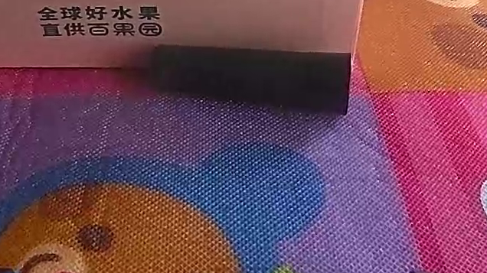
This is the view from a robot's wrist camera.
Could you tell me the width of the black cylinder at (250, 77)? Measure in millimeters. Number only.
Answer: 20
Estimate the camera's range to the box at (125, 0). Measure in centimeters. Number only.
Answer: 20.5
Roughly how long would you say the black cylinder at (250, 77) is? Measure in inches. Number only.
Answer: 3.1
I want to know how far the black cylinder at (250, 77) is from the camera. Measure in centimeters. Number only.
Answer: 20.7
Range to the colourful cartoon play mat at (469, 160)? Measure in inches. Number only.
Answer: 7.4
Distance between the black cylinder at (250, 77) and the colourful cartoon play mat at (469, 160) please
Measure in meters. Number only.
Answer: 0.085
